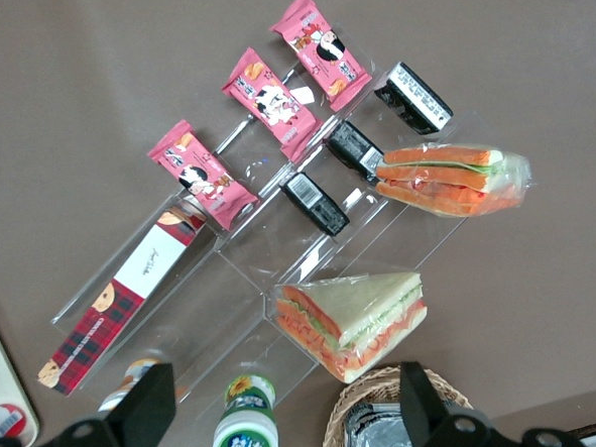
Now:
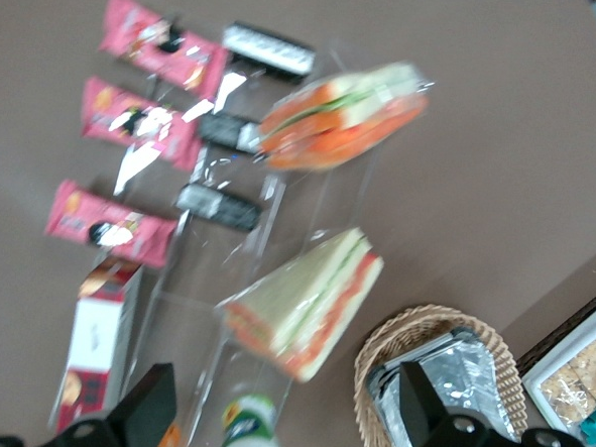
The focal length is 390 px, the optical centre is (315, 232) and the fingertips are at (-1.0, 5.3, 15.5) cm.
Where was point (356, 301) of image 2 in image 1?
[401, 335]
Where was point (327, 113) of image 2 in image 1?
[471, 173]
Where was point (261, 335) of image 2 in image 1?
[319, 327]
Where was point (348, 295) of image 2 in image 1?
[397, 327]
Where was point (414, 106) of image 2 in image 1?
[518, 197]
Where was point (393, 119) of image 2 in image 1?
[504, 200]
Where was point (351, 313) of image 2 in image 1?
[394, 343]
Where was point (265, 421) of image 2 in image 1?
[270, 406]
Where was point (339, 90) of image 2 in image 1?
[490, 160]
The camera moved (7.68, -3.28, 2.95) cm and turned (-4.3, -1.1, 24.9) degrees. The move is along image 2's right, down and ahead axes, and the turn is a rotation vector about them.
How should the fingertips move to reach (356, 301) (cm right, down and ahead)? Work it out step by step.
Match in image 1: (401, 335)
Lens distortion: small
Corrected for the turn = (401, 335) rotated by (4.3, 1.1, -24.9) degrees = (436, 259)
Shift in x = 436 - 356 = 80 px
Pixels from centre = 436 - 315 = 121 px
Depth = (focal length · move right - pixels from centre · move ahead) / shift = (390 · 7.68 - 121 · 2.95) / 80 = (2995.2 - 356.95) / 80 = 2638.25 / 80 = 33.0 cm
Right of the camera = (x - centre x) · depth / focal length = (356 - 315) · 33.0 / 390 = 3.5 cm
Down from the camera = (y - centre y) · depth / focal length = (301 - 232) · 33.0 / 390 = 5.8 cm
Offset = (right, down, depth) - fingertips = (3.5, 5.8, 33.0) - (-1.0, 5.3, 15.5) = (4.5, 0.5, 17.5) cm
Between the fingers? no
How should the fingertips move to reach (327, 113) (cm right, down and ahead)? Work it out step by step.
Match in image 1: (471, 173)
Lens distortion: small
Corrected for the turn = (471, 173) rotated by (4.3, 1.1, -24.9) degrees = (436, 79)
Shift in x = 436 - 327 = 109 px
Pixels from centre = 436 - 315 = 121 px
Depth = (focal length · move right - pixels from centre · move ahead) / shift = (390 · 7.68 - 121 · 2.95) / 109 = (2995.2 - 356.95) / 109 = 2638.25 / 109 = 24.2 cm
Right of the camera = (x - centre x) · depth / focal length = (327 - 315) · 24.2 / 390 = 0.7 cm
Down from the camera = (y - centre y) · depth / focal length = (113 - 232) · 24.2 / 390 = -7.4 cm
Offset = (right, down, depth) - fingertips = (0.7, -7.4, 24.2) - (-1.0, 5.3, 15.5) = (1.7, -12.7, 8.7) cm
Between the fingers? no
